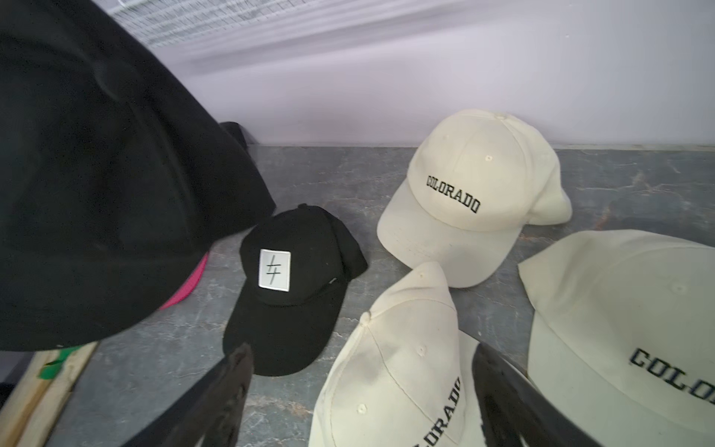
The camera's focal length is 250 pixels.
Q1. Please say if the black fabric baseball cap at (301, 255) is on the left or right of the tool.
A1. left

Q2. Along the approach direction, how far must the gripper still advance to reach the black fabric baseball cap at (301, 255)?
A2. 205 millimeters

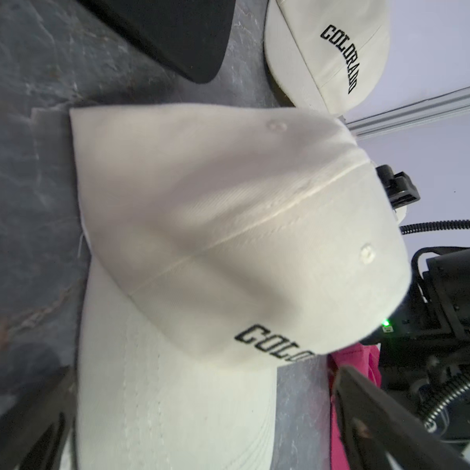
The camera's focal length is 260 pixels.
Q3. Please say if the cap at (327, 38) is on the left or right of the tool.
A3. right

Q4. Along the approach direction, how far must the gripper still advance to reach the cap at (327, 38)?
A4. 268 millimeters

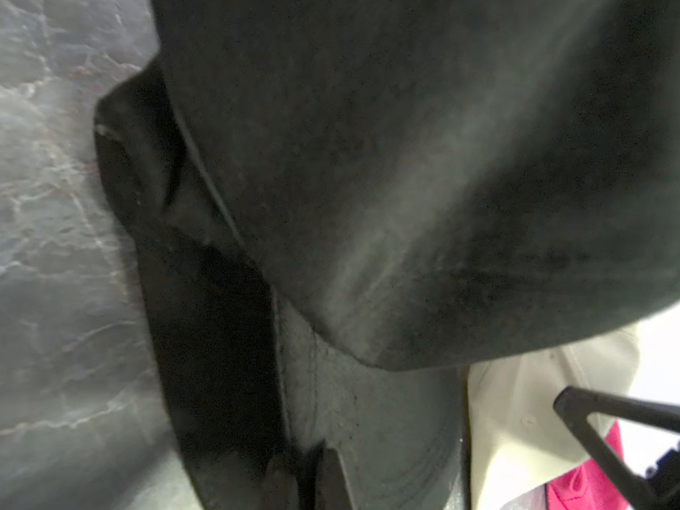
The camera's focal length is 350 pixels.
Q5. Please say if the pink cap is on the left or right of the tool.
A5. right

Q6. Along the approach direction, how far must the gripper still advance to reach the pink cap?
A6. 161 millimeters

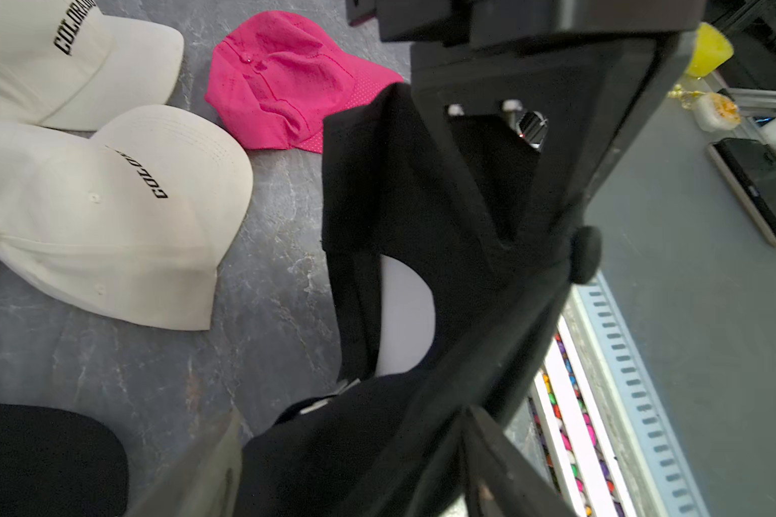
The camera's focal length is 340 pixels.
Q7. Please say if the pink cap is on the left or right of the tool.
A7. left

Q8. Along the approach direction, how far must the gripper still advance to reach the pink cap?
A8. 375 millimeters

